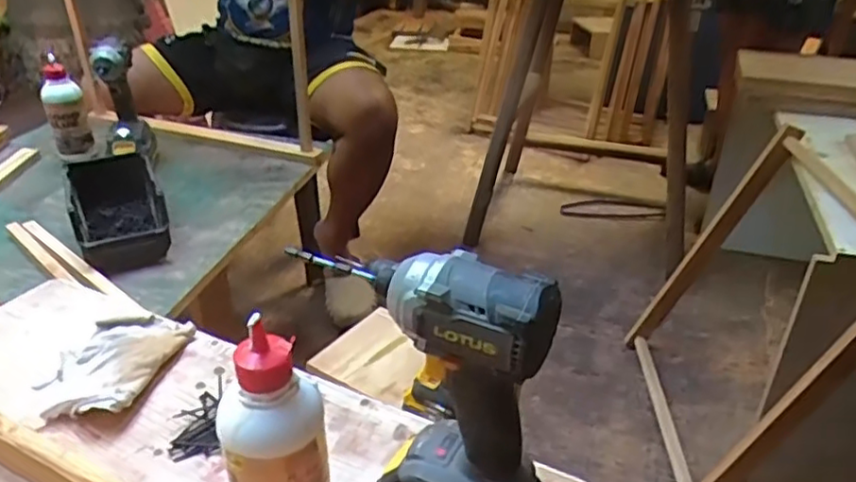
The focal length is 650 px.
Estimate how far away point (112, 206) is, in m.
0.988
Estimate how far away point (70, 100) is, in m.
1.268
